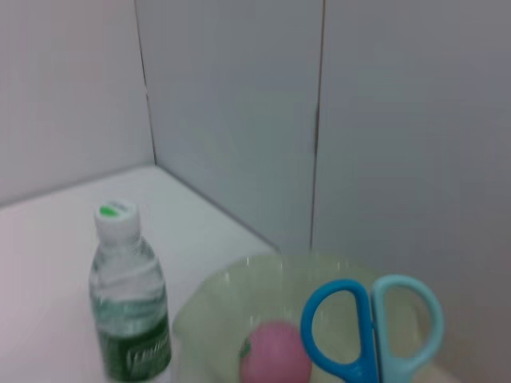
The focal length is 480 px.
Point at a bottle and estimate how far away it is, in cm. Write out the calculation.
Position in the image: (128, 307)
Opposite edges: (89, 296), (165, 289)
Size in pixels = √((165 − 89)² + (296 − 289)²) = 76 px
Actual size ≈ 5.9 cm
Distance from the camera = focal length × actual size ÷ size in pixels = 480 × 5.9 ÷ 76 = 37.3 cm
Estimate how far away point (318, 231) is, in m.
0.550
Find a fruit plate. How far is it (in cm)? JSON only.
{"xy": [207, 307], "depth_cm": 46.5}
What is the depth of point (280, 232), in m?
0.612
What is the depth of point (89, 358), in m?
0.472
